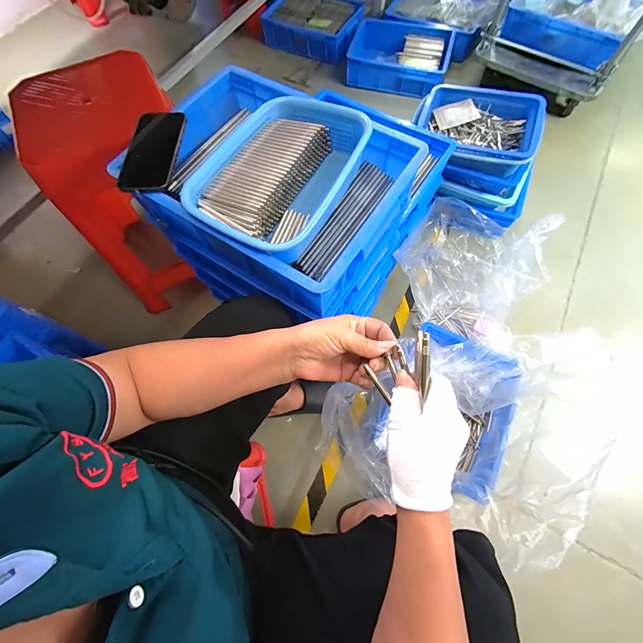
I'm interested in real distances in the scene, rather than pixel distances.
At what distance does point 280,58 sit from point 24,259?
4.366 ft

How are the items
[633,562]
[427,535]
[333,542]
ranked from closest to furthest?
[427,535] < [333,542] < [633,562]

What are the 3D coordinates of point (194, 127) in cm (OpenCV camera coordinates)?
(-22.9, -35.0, 53.6)

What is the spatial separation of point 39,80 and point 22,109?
9.0cm

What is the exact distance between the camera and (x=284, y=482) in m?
0.734

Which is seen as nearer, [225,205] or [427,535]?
[427,535]

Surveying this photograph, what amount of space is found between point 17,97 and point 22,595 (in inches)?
32.72

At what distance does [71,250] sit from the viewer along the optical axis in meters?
1.018

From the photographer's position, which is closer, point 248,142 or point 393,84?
point 248,142

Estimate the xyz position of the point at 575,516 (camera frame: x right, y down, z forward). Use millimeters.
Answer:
(439, 339, 515)

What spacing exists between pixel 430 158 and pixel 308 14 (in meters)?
1.317

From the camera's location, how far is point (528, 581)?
0.692 m

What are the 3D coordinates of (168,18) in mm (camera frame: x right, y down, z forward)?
(-762, -1514, 1486)

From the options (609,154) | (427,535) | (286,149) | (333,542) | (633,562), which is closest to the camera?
(427,535)

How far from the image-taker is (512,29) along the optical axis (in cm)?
109.8

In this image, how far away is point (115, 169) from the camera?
0.457 meters

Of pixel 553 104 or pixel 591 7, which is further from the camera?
pixel 553 104

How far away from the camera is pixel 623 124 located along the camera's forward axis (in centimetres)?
114.6

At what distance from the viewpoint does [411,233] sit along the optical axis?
2.864 feet

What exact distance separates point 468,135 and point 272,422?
3.190 ft

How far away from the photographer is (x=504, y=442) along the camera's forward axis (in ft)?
2.073

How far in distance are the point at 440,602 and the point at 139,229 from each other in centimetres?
121.5

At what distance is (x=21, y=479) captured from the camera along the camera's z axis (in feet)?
0.557
